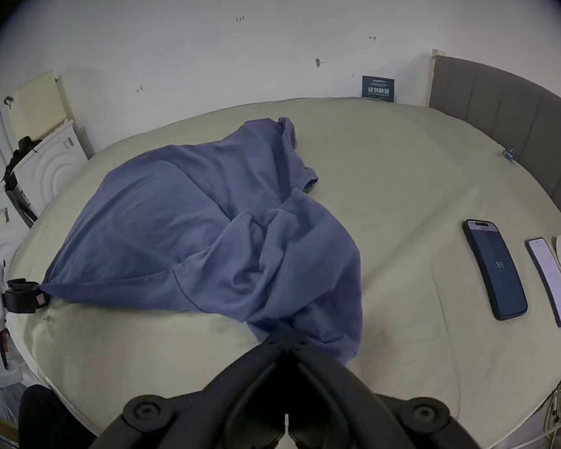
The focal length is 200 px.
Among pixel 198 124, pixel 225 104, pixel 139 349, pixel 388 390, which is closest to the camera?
pixel 388 390

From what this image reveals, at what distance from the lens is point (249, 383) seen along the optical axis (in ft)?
0.19

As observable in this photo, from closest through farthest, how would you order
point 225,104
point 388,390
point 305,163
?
point 388,390 < point 305,163 < point 225,104

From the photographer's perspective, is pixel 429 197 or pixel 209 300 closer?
pixel 209 300

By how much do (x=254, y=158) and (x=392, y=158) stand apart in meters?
0.25

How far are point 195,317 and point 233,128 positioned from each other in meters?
0.55

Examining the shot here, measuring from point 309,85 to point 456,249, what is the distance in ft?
3.24

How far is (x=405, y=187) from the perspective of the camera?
0.27 meters

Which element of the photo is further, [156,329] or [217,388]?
[156,329]

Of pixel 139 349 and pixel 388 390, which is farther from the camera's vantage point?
pixel 139 349

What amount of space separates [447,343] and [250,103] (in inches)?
44.35

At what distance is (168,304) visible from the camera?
17.6 cm

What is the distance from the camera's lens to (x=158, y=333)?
16.1cm

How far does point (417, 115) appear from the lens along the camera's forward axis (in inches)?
21.97

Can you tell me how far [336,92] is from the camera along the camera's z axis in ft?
2.83

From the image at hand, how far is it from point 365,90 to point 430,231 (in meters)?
0.97

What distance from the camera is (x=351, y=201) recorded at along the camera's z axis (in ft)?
0.86

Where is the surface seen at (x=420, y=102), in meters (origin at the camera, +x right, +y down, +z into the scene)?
(0.755, -0.698, 0.806)

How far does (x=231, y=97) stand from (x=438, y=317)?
3.748 feet

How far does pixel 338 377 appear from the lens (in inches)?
2.30

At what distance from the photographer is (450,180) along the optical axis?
271 mm

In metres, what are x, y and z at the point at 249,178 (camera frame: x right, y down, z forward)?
(-0.043, -0.065, 0.277)

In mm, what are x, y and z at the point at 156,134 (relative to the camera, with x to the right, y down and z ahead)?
(-580, -428, 780)
